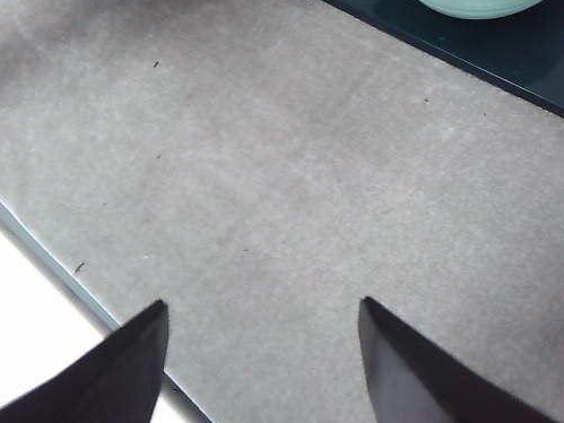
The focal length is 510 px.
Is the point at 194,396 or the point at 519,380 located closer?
the point at 519,380

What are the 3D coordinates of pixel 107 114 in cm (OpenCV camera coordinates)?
(-12.9, -7.2, 37.2)

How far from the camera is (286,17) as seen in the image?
1.178 ft

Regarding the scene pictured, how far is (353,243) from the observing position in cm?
29.9

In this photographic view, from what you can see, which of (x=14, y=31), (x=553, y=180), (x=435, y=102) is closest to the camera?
(x=553, y=180)

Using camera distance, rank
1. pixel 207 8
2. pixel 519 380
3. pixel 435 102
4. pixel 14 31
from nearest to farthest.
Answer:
1. pixel 519 380
2. pixel 435 102
3. pixel 207 8
4. pixel 14 31

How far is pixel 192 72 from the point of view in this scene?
36.5 cm

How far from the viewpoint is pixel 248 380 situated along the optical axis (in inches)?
11.43

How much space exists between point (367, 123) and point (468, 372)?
0.245 metres

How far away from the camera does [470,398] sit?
8.0 cm

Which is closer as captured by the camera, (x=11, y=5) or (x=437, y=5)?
(x=437, y=5)

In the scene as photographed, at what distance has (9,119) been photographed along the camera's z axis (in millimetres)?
395

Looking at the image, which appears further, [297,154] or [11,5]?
[11,5]

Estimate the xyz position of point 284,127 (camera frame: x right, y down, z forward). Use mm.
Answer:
(1, -55, 332)

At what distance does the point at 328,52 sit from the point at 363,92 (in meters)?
0.040

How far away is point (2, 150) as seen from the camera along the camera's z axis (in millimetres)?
387

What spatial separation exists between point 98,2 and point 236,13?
0.126 metres

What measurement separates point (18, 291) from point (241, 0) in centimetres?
26.1

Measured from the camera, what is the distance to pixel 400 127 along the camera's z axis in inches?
12.33

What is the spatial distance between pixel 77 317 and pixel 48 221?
0.075 meters

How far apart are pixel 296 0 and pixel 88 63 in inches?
6.66

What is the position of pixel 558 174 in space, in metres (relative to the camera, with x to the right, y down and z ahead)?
(0.150, -0.020, 0.283)

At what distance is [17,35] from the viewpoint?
1.384 feet
